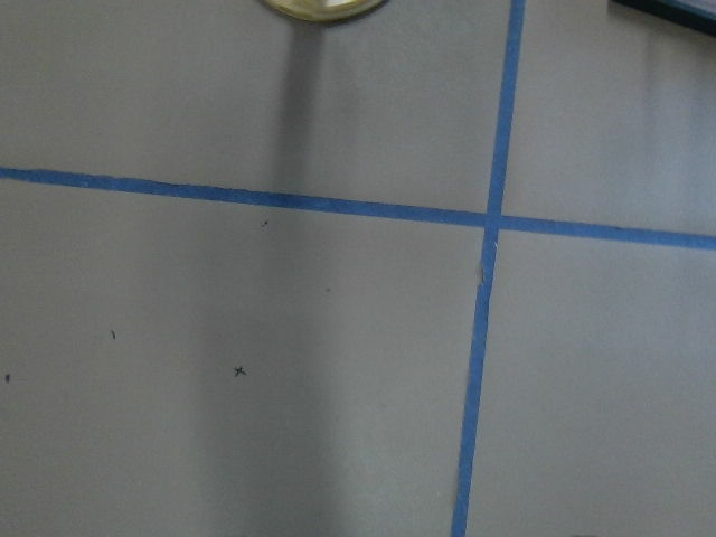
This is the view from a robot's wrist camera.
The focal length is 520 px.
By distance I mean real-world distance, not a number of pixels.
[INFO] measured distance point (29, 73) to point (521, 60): 35.0 cm
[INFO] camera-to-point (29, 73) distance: 36.8 cm
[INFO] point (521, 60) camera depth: 36.3 cm
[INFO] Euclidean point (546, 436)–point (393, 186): 20.8 cm
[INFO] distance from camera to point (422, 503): 36.7 cm
